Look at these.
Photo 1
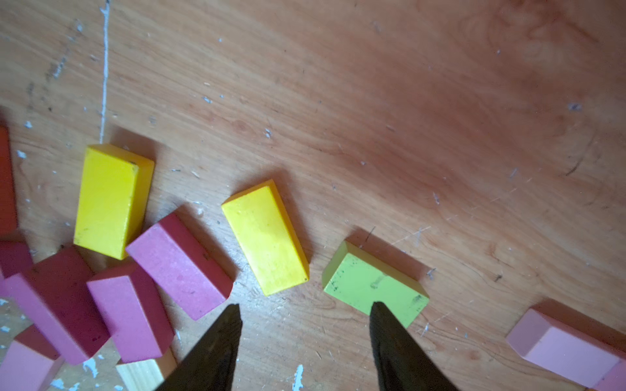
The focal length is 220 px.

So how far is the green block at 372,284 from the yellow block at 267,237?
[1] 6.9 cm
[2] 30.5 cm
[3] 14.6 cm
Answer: 1
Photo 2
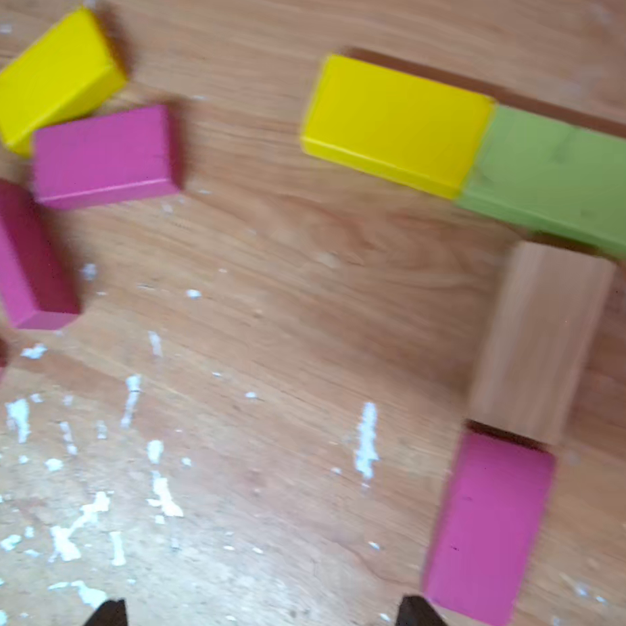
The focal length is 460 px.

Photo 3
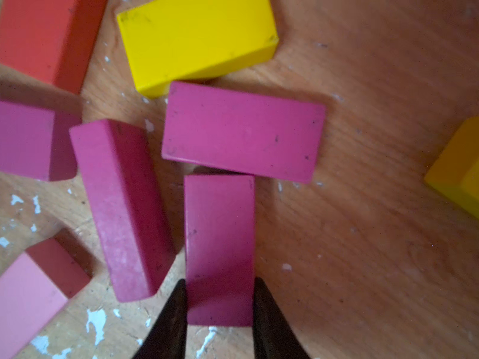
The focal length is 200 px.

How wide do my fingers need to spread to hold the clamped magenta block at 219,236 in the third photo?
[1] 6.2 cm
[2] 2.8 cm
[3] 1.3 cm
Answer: 2
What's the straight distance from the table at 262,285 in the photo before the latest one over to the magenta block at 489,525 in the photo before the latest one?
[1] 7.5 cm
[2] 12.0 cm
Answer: 2
